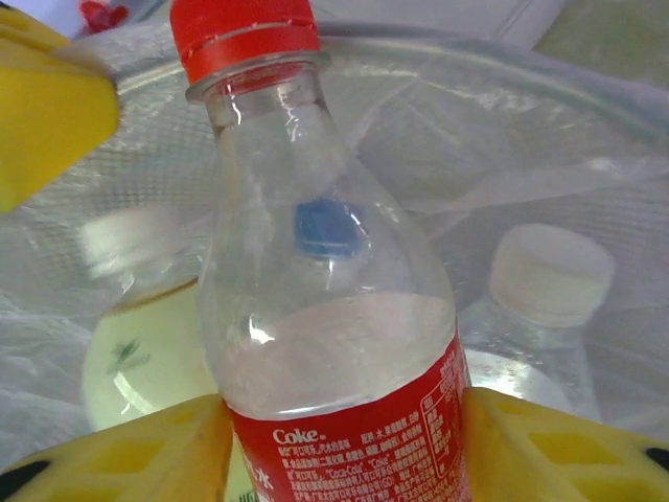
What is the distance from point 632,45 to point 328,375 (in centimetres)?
45.5

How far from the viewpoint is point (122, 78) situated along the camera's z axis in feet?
0.358

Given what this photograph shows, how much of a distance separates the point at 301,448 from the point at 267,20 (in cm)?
7.9

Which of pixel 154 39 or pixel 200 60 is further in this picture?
pixel 154 39

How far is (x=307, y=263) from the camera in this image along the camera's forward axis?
0.078m

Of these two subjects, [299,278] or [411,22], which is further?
[411,22]

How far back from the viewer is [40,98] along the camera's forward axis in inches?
3.57

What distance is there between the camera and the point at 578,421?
0.237 ft

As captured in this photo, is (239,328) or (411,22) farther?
(411,22)

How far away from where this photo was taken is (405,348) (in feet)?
0.253

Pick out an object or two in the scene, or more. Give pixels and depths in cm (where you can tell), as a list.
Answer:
- white-capped bottle (549, 313)
- Coke bottle (335, 313): 7.6 cm
- pale-green bottle (135, 356)

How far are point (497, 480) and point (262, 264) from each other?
0.195 feet

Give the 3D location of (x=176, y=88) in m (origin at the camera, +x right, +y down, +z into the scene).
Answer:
(-0.045, -0.046, 0.113)

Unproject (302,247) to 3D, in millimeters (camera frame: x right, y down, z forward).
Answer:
(-7, -1, 79)

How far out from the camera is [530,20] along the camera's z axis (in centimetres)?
32.1

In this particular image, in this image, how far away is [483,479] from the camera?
0.080 m

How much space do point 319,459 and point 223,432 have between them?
26mm

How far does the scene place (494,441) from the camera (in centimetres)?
7.4
